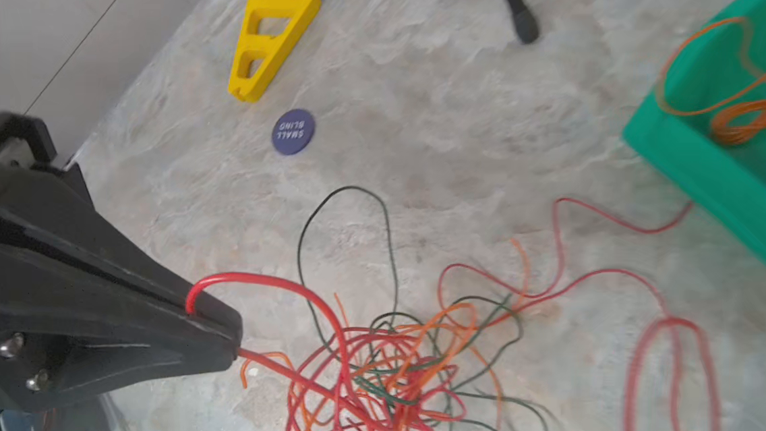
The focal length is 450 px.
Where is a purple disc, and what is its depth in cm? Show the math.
Pixel: (293, 128)
Edge pixels: (275, 149), (310, 114)
Size in pixels = sqrt((310 - 275)^2 + (149 - 114)^2) = 49 px
True size: about 4.9 cm
Depth = focal length * true size / size in pixels = 450 * 4.9 / 49 = 45.0 cm
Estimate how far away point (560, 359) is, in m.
0.303
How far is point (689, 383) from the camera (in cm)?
27.1
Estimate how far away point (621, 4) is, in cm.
36.6
